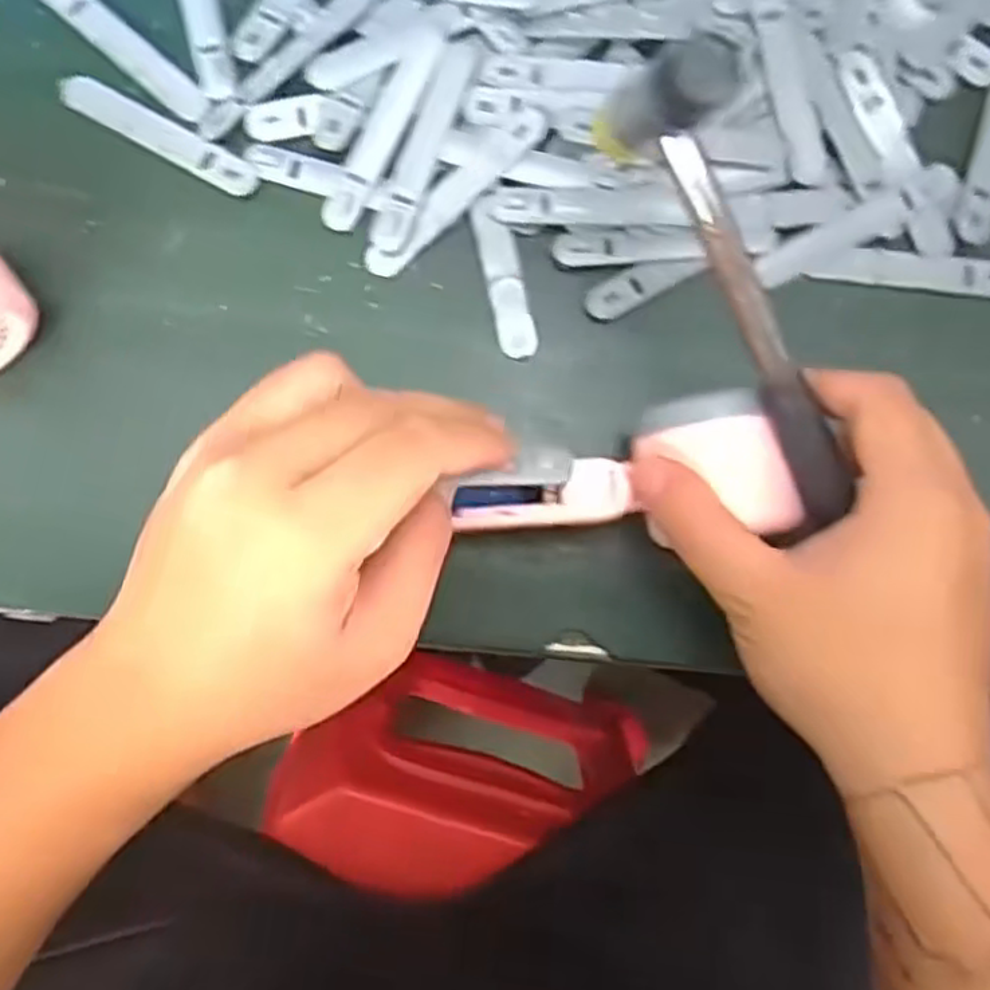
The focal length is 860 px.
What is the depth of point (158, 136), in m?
0.369
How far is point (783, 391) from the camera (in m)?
0.276
